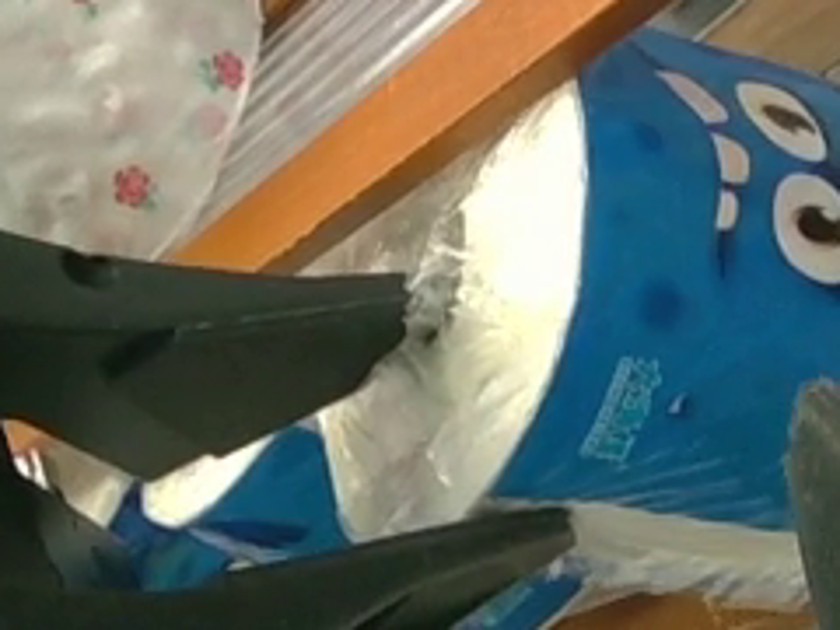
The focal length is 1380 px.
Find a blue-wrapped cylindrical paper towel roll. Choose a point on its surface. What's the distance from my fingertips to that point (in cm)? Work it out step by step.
Where the fingertips would meet: at (379, 427), depth: about 14.9 cm
Blue-wrapped cylindrical paper towel roll: at (701, 236), depth: about 23.0 cm
Ahead = object depth - fingertip depth = 23.0 - 14.9 = 8.1 cm
Right of the fingertips: about 5.0 cm
Down from the fingertips: about -2.1 cm
Straight-line distance = sqrt(ahead^2 + right^2 + down^2) = sqrt(8.1^2 + 5.0^2 + (-2.1)^2) = 9.7 cm
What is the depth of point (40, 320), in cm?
20.5
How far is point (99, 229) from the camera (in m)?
0.32
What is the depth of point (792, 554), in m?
0.26
